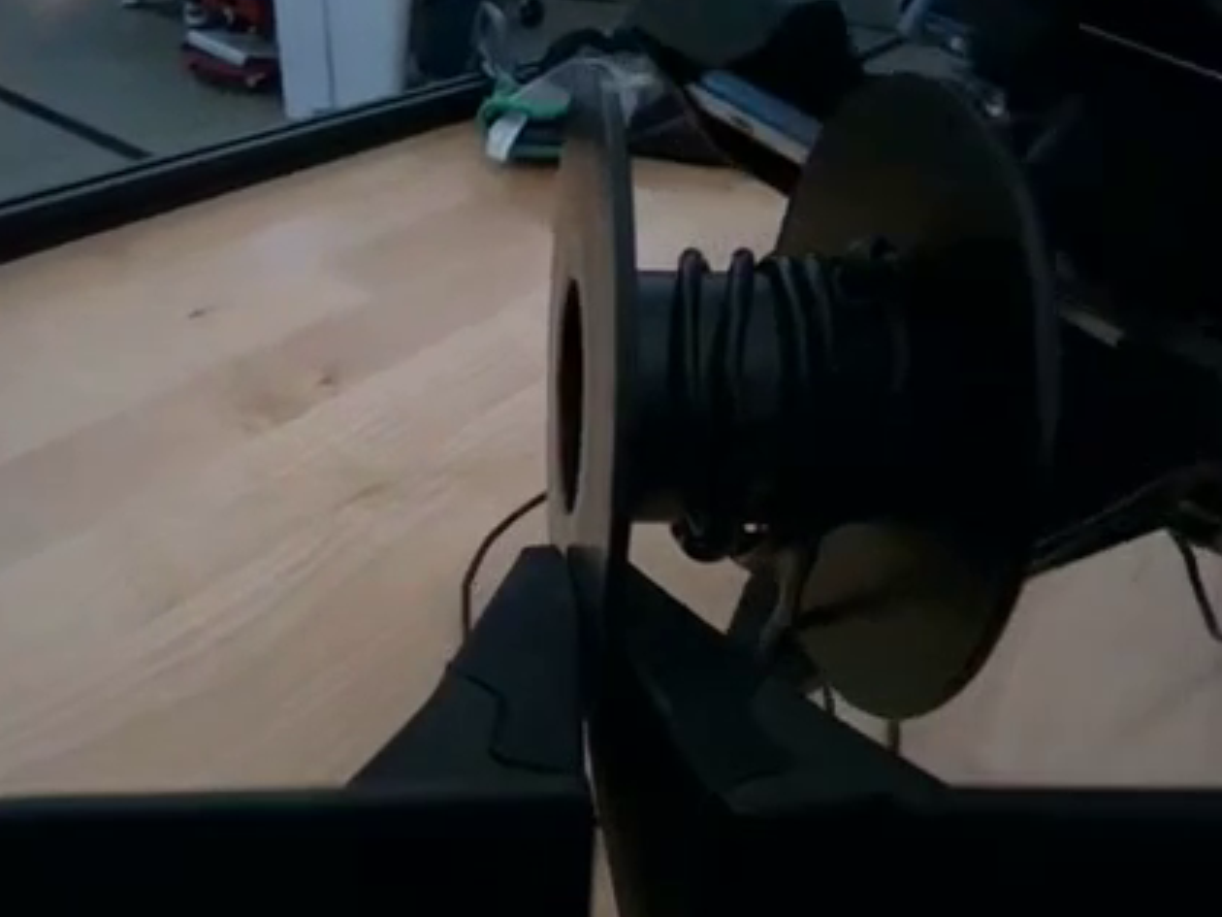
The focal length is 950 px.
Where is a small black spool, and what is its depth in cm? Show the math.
Pixel: (804, 391)
Endpoints: (551, 397), (1054, 397)
Apparent size = 1054 - 551 = 503 px
Physical size ≈ 5.8 cm
Distance = focal length * physical size / apparent size = 950 * 5.8 / 503 = 11.0 cm
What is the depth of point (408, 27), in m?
2.66
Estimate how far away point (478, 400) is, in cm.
33.4
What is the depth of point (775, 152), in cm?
16.9
